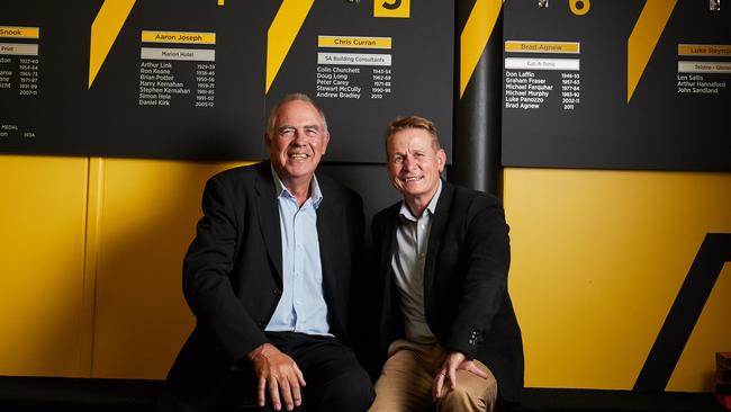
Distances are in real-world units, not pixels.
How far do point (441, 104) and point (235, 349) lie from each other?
4.59 ft

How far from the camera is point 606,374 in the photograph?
2785mm

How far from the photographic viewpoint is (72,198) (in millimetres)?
2863

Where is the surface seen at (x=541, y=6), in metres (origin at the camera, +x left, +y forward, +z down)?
(-0.76, 2.82, -0.86)

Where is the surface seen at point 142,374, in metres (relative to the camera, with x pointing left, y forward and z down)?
(0.98, 2.86, 0.74)

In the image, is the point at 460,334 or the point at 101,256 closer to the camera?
the point at 460,334

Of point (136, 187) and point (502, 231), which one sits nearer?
point (502, 231)

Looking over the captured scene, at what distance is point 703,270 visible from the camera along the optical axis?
277 cm

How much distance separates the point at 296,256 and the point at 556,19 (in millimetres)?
1523

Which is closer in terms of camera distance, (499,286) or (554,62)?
(499,286)

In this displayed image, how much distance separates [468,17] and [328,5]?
61 centimetres

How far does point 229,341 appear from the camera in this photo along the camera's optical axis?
6.76ft

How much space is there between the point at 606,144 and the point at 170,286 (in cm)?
199

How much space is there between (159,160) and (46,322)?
87 centimetres

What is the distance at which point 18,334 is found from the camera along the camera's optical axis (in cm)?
286

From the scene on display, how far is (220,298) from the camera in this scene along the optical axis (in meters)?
2.11

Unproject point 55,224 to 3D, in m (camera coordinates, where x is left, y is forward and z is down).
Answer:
(1.36, 2.86, 0.08)

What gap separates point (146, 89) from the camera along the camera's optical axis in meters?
2.84

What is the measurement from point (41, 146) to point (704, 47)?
2.89 meters

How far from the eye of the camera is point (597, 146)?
2783mm

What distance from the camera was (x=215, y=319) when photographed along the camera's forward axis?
6.84 feet
